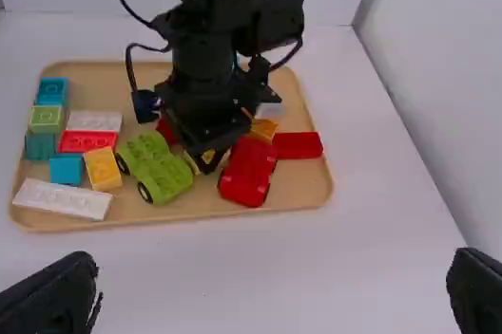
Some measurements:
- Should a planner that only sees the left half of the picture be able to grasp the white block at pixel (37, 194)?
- Yes
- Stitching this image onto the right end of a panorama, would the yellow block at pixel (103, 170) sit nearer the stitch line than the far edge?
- Yes
